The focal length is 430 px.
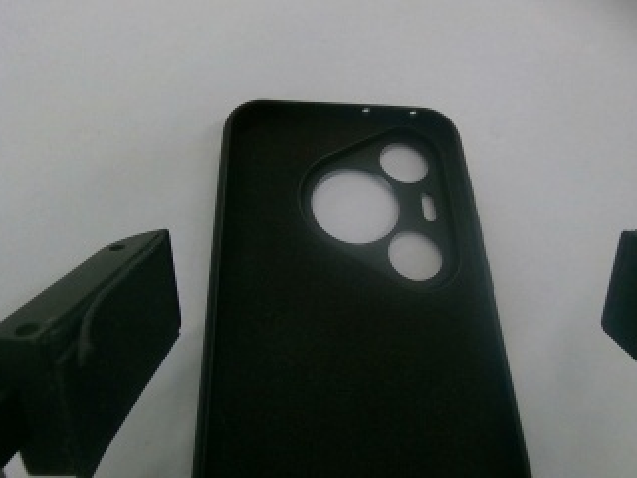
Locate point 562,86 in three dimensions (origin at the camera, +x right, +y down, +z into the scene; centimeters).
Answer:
(10.7, -6.7, 18.2)

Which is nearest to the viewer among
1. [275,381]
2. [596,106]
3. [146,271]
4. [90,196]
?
[146,271]

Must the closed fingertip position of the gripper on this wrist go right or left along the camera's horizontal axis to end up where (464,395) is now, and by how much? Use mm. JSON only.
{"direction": "right", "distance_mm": 23}

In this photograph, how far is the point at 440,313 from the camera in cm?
12.5

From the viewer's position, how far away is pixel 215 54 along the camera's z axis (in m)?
0.170

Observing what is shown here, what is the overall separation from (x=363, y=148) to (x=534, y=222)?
0.065 meters

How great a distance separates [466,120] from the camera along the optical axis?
167mm

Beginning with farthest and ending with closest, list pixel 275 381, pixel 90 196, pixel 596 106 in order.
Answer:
pixel 596 106 → pixel 90 196 → pixel 275 381

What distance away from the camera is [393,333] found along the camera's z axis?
122mm

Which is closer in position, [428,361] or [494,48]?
[428,361]

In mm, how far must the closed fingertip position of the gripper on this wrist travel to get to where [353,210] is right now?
34

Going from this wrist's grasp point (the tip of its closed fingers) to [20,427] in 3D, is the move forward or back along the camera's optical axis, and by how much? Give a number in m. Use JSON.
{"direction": "back", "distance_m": 0.052}

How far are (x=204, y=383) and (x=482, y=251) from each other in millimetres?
90

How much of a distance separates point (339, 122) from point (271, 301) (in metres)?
0.070

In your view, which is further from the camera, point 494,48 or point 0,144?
point 494,48

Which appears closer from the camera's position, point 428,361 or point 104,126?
point 428,361

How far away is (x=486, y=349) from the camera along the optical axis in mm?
121

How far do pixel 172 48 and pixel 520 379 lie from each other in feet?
0.554

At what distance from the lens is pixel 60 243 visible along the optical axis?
12.8 centimetres

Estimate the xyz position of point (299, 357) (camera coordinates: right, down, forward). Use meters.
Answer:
(-0.005, 0.032, 0.117)

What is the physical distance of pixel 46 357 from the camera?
0.187ft

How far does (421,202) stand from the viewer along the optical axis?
0.145 m

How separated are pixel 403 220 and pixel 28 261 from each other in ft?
0.363

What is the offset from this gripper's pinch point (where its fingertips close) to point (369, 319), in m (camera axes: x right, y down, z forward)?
(-0.002, 0.021, 0.013)

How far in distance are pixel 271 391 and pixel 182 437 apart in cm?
2.4

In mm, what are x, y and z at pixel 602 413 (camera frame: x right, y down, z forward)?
(81, 50, 118)

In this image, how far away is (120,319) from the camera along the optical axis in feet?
0.236
